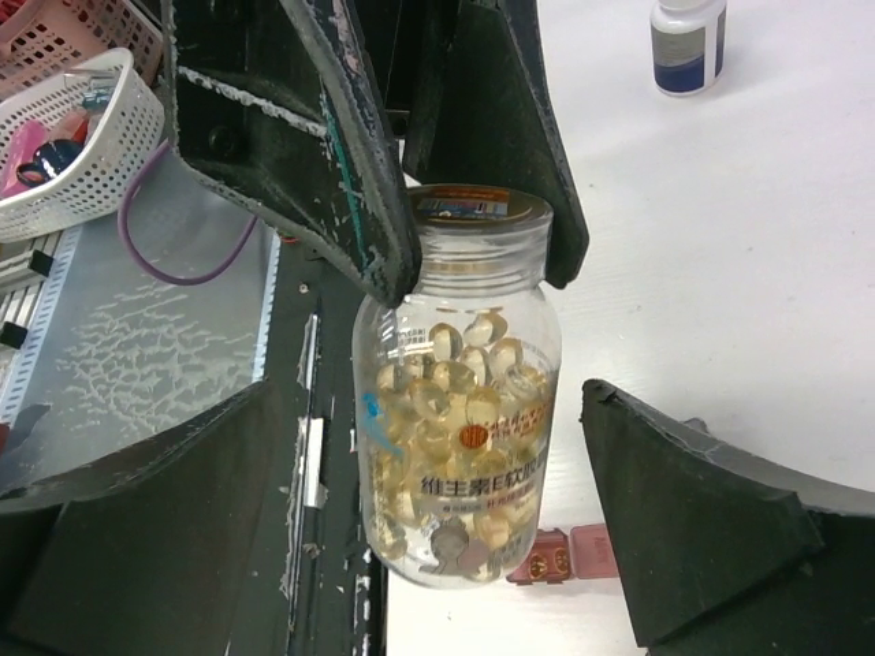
* **end effector tip to the jar at [454, 368] distance:** 4 cm.
